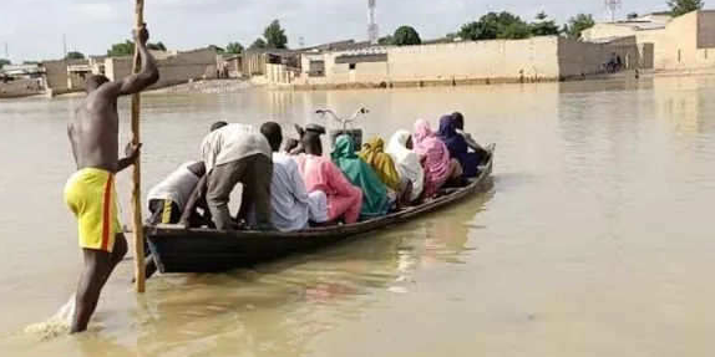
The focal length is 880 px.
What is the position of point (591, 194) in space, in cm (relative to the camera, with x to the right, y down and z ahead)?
(277, 19, 1032)

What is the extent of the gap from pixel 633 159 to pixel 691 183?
2.56 meters

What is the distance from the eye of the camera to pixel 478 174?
11110 millimetres

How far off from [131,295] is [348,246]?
2.12 metres

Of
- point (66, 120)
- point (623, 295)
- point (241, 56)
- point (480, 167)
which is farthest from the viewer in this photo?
point (241, 56)

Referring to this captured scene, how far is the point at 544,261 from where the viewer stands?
7196 mm

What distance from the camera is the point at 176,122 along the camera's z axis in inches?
1123

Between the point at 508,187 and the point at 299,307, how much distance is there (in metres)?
5.75

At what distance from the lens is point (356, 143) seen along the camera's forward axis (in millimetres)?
10373

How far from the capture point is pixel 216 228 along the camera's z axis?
6.87 m

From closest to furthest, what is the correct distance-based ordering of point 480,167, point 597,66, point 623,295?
point 623,295
point 480,167
point 597,66

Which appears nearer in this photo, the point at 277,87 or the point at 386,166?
the point at 386,166

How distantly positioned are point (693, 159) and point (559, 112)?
36.9 ft

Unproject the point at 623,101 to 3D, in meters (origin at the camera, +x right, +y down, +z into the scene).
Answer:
(8.29, -2.41, 27.10)

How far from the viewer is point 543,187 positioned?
11.2m

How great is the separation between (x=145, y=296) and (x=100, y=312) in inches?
16.5

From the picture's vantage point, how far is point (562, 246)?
7.72 meters

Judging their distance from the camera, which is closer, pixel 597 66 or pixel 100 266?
pixel 100 266

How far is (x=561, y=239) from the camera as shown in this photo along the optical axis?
26.3ft

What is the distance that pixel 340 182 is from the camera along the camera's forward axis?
7873 millimetres

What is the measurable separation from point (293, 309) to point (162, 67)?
60.5m

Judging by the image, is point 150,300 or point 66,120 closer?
point 150,300

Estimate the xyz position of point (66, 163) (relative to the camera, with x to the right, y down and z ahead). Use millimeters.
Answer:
(-5519, -285, 16745)
